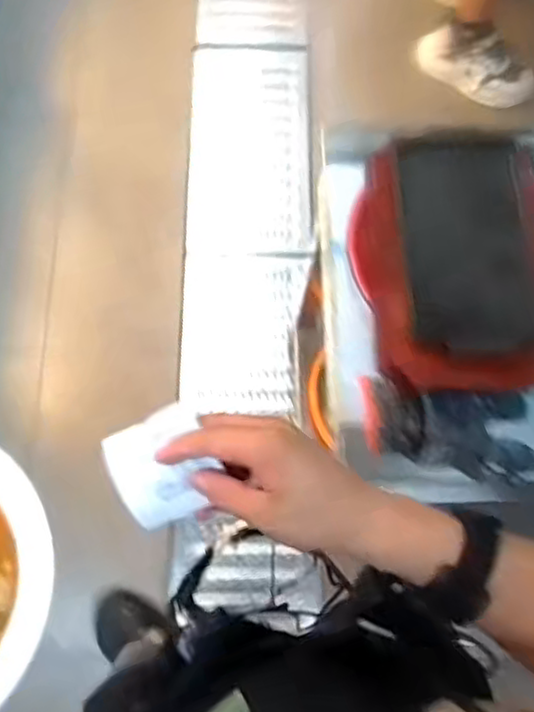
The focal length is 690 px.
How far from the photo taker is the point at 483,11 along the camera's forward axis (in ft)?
4.892

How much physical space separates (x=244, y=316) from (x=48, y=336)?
0.445 metres

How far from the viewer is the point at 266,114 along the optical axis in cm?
173.6

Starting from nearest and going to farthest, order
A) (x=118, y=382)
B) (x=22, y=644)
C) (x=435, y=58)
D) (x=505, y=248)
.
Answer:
1. (x=22, y=644)
2. (x=505, y=248)
3. (x=118, y=382)
4. (x=435, y=58)

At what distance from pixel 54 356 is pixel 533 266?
1119 millimetres

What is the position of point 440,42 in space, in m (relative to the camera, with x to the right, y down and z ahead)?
(0.422, -0.772, 1.656)

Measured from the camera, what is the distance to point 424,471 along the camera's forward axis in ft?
2.254

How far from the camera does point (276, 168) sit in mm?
1716

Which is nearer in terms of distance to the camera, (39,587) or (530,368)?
(39,587)

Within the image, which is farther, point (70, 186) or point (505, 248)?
point (70, 186)

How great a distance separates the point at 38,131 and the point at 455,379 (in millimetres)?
1274

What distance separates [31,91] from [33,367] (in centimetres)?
65.9

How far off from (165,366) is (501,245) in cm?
96.9

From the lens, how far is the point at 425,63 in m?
1.774

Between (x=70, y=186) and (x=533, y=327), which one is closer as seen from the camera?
(x=533, y=327)

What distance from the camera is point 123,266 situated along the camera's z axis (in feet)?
5.127

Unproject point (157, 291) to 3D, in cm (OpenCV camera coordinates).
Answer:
(-25.0, -15.1, 154.9)

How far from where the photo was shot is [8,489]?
0.460 meters

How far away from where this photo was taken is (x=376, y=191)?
0.702 m

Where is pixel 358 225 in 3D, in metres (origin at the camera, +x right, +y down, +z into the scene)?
(0.094, -0.139, 0.719)

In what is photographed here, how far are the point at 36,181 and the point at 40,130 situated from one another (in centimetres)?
12.1

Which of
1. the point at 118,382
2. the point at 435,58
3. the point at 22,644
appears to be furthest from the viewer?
the point at 435,58

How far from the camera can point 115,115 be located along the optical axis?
1.575 meters
